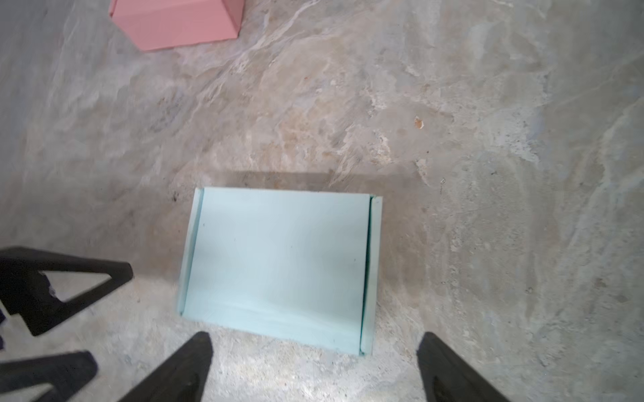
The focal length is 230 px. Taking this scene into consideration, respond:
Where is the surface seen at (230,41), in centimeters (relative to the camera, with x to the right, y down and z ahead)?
(-9.7, -20.0, 27.6)

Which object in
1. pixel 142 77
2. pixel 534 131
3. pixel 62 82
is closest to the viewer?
pixel 534 131

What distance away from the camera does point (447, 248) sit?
7.21 inches

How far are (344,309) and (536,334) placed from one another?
13.9 centimetres

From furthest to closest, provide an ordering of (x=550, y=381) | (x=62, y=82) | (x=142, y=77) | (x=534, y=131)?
(x=62, y=82)
(x=142, y=77)
(x=534, y=131)
(x=550, y=381)

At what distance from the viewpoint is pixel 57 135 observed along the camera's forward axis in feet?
1.065

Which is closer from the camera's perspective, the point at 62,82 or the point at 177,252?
the point at 177,252

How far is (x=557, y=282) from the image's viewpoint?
163 millimetres

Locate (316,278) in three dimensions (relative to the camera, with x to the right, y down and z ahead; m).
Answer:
(0.005, 0.042, 0.165)

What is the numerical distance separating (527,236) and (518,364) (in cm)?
8.6

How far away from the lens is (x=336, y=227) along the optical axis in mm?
168

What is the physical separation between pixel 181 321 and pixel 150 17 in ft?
1.056

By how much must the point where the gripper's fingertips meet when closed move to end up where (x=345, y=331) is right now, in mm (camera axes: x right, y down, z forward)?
(25, 23, 59)

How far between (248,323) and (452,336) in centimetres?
15.5

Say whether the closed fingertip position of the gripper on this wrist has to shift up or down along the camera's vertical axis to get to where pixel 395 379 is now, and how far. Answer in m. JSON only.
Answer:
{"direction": "down", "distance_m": 0.068}

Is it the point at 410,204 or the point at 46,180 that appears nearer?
the point at 410,204

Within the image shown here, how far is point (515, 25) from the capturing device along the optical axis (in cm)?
20.0

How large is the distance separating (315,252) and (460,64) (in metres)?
0.207

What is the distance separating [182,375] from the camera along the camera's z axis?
72mm

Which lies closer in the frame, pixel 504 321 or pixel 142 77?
pixel 504 321

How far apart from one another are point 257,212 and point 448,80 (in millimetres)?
205

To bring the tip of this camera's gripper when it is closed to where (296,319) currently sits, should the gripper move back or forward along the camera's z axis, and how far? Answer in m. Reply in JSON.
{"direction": "forward", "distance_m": 0.069}

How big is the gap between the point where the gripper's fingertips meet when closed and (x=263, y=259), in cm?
9.2

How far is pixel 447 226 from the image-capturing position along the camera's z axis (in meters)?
0.186

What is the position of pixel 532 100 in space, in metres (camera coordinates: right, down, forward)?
(0.183, -0.090, 0.187)

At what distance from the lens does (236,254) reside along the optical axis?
0.600 ft

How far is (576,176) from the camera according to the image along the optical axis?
17.1 cm
